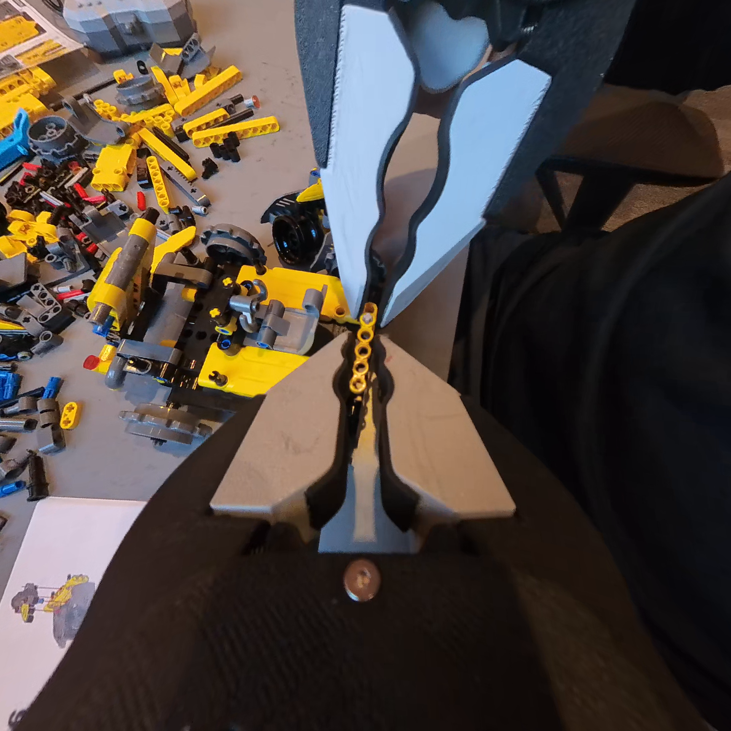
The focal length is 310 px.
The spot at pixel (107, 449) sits 18 cm from the camera.
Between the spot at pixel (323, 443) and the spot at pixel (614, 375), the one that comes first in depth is the spot at pixel (323, 443).
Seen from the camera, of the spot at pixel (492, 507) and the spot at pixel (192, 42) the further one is the spot at pixel (192, 42).
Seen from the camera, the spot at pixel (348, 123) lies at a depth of 10 cm.
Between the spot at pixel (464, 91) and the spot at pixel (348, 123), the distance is 4 cm.
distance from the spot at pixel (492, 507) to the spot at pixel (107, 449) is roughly 21 cm
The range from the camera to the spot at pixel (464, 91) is 10 cm.
